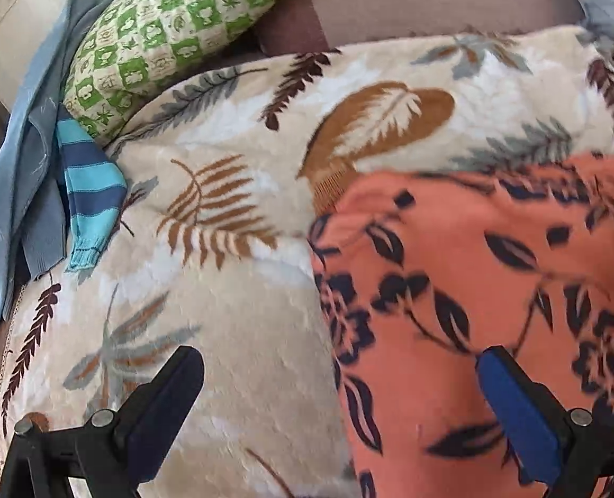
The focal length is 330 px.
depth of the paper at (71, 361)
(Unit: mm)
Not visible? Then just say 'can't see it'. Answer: can't see it
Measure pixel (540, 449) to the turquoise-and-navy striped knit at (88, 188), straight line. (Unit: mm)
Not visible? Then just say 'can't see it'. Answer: 479 mm
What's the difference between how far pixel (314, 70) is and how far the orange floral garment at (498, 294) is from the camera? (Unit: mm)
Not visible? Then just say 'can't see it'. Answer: 240 mm
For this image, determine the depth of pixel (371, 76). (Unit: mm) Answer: 337 mm
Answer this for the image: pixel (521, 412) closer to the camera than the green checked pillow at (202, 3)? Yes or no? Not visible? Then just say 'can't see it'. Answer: yes
